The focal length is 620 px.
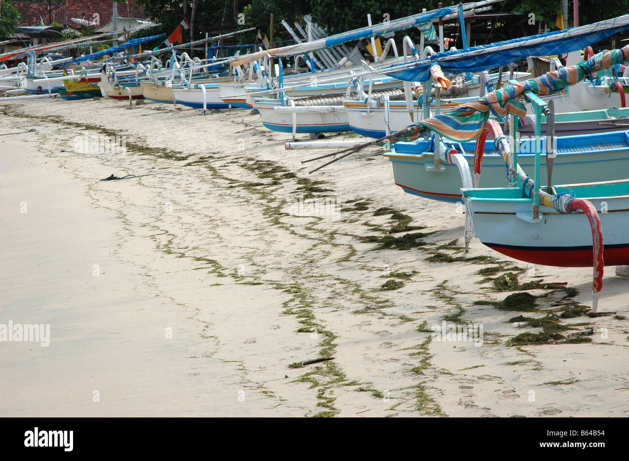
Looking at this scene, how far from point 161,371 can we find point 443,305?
98.2 inches

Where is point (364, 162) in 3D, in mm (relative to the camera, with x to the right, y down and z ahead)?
(982, -1334, 12164)

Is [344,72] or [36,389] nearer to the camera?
[36,389]

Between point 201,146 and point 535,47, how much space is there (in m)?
10.1

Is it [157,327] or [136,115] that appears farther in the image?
[136,115]

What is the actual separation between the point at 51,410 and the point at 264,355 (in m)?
1.55

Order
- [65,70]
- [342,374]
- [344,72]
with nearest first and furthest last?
1. [342,374]
2. [344,72]
3. [65,70]

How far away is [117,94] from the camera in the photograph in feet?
91.9

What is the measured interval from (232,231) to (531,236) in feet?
15.1

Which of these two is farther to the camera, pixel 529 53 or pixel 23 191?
pixel 23 191

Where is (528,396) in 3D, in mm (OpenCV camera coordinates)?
(1272, 987, 3691)

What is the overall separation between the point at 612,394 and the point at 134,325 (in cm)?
398

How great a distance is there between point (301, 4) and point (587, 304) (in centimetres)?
2344

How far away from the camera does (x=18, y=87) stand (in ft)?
114

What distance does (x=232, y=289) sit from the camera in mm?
6566

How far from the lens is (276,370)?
4535 millimetres

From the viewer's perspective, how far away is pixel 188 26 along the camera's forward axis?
3142 cm

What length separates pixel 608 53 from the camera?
5605mm

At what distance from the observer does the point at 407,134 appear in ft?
18.7

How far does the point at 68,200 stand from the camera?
11.5 metres

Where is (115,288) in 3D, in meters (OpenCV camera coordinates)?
(-2.19, 0.64, 6.85)

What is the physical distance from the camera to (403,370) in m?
4.32

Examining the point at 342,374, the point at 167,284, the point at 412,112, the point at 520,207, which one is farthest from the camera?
the point at 412,112
